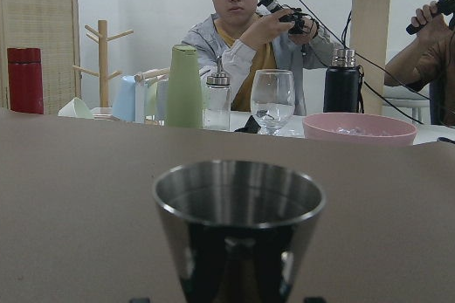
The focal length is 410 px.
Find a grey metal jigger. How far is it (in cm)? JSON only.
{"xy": [237, 217], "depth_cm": 13.2}
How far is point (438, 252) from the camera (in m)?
0.298
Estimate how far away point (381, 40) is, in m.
1.100
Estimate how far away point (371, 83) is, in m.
1.119
